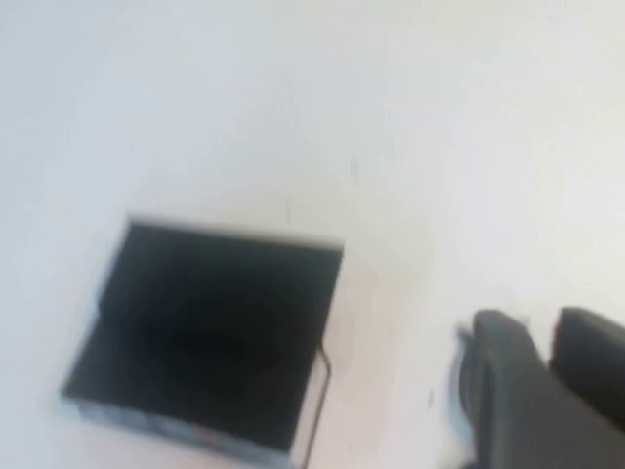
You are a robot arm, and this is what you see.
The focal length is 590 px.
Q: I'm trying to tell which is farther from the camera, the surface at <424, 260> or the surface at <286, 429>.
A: The surface at <424, 260>.
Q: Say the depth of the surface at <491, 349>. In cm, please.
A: 9.8 centimetres.
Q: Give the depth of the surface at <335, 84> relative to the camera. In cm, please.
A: 52.4 centimetres.
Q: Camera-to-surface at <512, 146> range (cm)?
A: 44.7 centimetres.
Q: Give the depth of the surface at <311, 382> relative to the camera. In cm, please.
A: 39.2 centimetres.
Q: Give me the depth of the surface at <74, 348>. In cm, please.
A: 45.6 centimetres.
